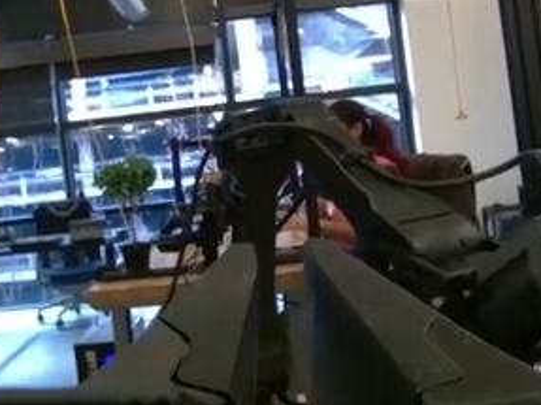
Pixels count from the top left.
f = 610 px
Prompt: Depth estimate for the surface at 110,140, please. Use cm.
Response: 457.6 centimeters

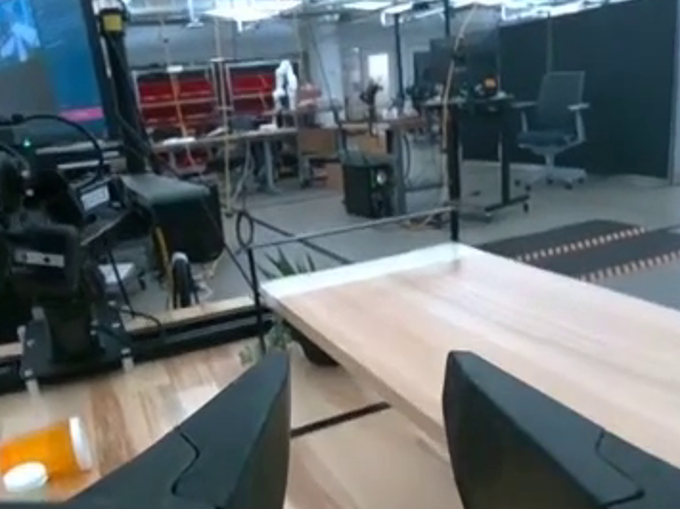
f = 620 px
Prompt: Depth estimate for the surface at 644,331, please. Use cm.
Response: 35.2 centimeters

